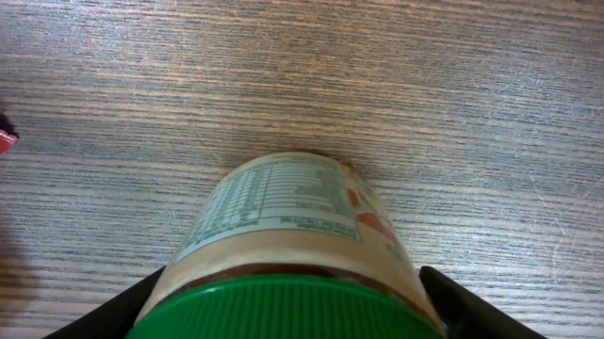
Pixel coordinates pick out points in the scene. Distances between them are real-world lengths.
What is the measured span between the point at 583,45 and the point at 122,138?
15.0 cm

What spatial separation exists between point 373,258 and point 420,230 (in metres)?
0.061

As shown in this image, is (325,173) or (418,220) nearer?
(325,173)

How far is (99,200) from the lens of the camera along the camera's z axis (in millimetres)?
114

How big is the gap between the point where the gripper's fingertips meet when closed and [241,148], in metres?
0.048

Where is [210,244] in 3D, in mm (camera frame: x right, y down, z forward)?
(-20, 17, 70)

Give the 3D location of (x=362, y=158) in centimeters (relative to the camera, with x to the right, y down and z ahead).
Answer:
(2.2, -0.4, 10.7)

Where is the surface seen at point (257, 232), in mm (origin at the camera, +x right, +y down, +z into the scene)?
(-9, 14, 68)

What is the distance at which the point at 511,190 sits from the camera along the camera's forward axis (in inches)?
4.37

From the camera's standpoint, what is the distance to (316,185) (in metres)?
0.086

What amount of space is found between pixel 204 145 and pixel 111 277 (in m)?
0.076

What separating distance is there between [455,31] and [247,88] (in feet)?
0.215

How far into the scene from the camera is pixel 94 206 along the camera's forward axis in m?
0.116

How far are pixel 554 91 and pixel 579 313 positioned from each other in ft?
0.341

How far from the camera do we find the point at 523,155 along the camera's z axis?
106 mm

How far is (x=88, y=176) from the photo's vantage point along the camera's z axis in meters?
0.111

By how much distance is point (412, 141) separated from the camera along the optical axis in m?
0.104

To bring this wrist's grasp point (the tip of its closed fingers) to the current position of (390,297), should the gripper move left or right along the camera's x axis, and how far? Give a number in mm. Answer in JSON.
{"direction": "right", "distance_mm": 18}

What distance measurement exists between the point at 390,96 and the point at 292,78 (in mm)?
32

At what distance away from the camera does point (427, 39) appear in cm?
9.2

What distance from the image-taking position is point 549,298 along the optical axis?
0.429ft

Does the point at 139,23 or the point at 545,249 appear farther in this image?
the point at 545,249

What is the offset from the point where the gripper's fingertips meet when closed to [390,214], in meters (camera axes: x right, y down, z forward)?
(0.035, -0.018, 0.021)

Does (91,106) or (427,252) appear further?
(427,252)

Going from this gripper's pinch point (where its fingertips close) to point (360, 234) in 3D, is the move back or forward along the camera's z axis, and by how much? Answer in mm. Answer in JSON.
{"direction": "back", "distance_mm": 23}
